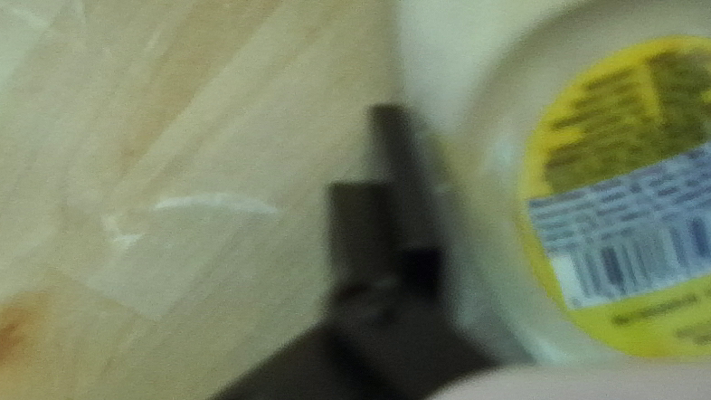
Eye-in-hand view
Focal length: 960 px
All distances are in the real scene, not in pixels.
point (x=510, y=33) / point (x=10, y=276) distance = 4 in.
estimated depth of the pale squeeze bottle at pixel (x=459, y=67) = 5 in.
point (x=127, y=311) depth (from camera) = 8 in.
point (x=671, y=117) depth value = 5 in.
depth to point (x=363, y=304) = 4 in.
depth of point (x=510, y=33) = 5 in.
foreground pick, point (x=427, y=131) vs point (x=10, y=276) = Point (x=427, y=131).
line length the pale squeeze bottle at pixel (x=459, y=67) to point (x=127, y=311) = 4 in.
